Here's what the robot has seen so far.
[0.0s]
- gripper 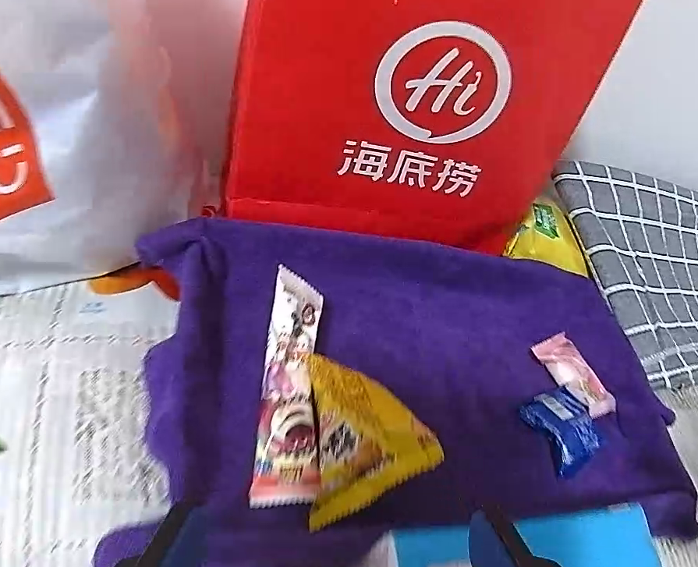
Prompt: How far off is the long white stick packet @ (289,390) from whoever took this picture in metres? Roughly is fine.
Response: 0.23

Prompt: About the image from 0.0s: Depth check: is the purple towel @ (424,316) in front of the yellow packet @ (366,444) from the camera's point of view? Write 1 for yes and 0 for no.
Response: 0

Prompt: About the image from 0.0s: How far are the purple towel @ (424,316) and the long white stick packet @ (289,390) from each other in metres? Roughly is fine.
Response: 0.14

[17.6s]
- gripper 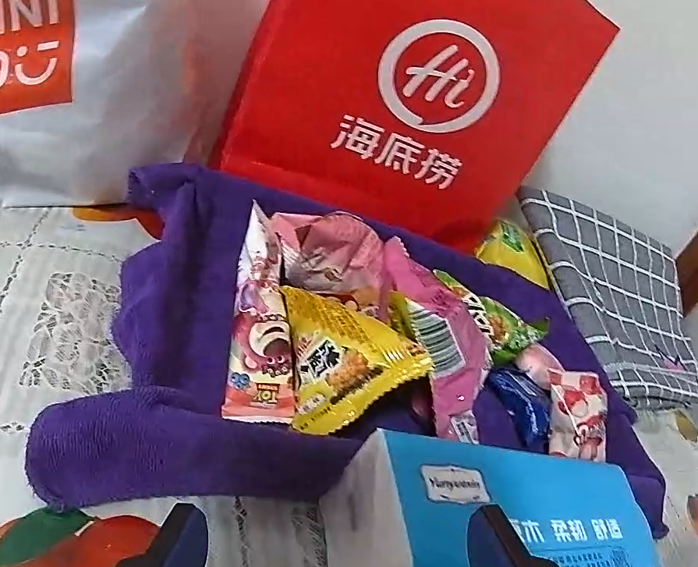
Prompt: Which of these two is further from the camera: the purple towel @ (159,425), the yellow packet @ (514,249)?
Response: yellow packet

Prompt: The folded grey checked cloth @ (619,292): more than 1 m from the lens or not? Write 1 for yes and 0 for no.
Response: 0

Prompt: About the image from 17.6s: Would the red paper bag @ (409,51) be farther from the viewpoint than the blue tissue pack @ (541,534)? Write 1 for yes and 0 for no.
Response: 1

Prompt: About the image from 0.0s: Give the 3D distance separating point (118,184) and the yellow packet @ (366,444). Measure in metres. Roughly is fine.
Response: 0.19

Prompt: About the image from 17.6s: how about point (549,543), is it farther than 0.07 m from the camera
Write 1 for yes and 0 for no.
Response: 1

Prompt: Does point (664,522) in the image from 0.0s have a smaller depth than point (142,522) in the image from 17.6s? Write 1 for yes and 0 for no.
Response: 0

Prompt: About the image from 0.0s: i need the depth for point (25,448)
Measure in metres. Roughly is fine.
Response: 0.20

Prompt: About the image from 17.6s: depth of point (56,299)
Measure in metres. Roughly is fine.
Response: 0.21

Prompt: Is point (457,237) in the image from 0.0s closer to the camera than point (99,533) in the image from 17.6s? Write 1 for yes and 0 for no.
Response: 0

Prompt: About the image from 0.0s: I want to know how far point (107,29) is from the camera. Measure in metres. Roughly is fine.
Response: 0.18

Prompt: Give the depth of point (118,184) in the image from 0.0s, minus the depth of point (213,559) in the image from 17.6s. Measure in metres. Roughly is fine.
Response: 0.10

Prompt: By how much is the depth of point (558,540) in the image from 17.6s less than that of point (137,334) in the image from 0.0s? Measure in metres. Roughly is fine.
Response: 0.12

